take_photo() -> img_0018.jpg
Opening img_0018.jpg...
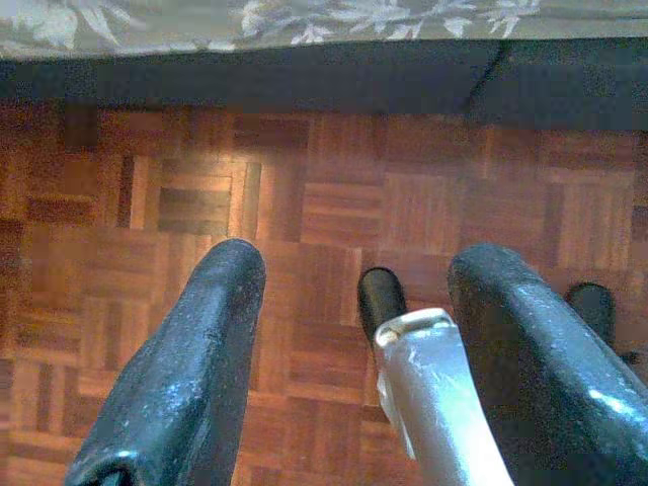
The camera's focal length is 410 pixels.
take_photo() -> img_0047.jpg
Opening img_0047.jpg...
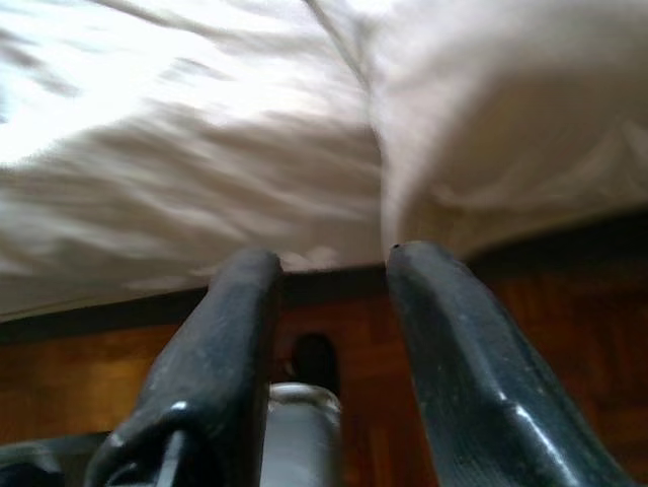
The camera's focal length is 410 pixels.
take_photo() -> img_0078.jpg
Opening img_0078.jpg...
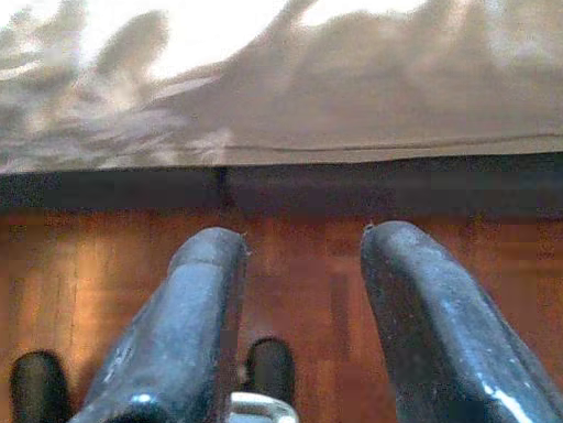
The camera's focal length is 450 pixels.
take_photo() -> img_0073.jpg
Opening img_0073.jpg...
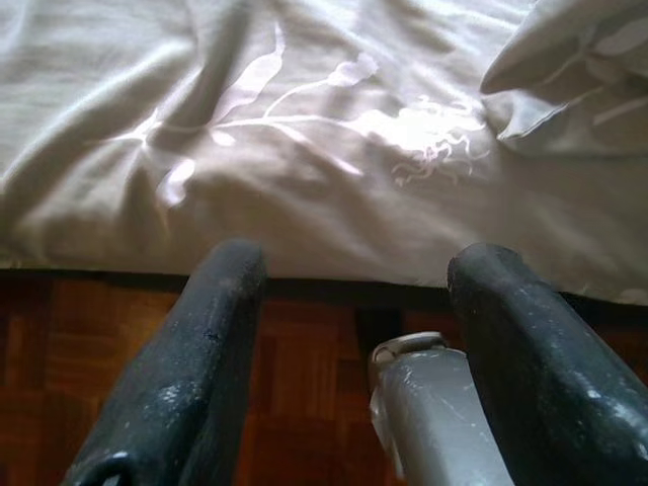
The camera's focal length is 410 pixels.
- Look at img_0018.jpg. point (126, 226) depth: 73.5 cm
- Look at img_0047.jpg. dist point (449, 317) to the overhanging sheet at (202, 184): 22.4 cm
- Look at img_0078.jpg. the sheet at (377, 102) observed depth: 36.2 cm
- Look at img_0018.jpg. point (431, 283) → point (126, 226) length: 54.5 cm
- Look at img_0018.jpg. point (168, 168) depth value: 73.2 cm
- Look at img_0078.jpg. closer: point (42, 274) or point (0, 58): point (0, 58)
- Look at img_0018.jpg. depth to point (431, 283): 67.6 cm
